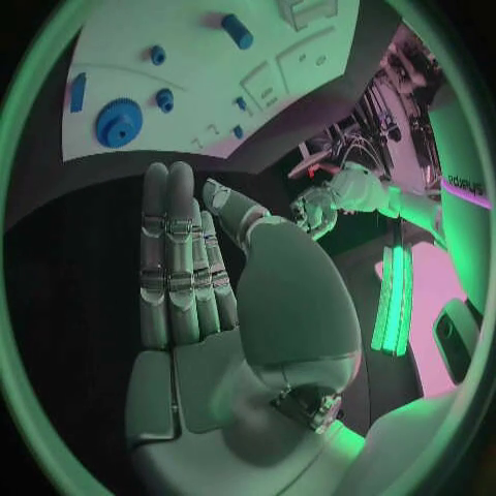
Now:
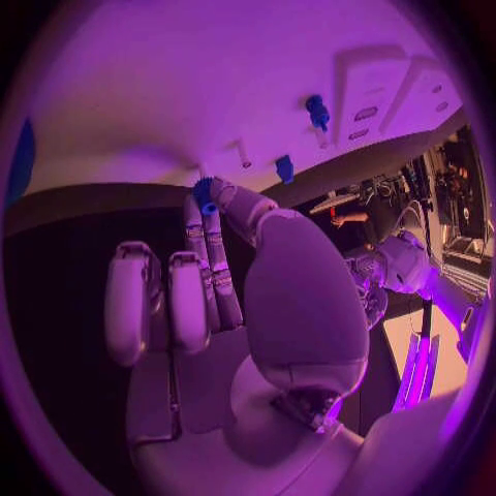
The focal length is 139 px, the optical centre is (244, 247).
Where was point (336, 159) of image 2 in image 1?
[274, 120]
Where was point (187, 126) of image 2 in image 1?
[192, 123]
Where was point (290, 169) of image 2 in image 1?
[241, 132]
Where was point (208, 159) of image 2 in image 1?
[199, 136]
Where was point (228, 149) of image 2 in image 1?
[208, 129]
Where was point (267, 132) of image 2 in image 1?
[223, 118]
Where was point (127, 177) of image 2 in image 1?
[164, 148]
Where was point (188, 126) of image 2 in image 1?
[192, 123]
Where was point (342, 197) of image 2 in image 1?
[316, 155]
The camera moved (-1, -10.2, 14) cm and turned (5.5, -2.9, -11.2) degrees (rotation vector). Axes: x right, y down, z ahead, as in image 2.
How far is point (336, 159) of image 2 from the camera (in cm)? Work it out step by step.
Same point in image 1: (274, 120)
Lens distortion: too large to triangulate
Depth ≈ 18.3 cm
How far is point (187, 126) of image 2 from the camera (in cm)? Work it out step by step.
Same point in image 1: (192, 123)
Lens distortion: too large to triangulate
Depth ≈ 7.1 cm
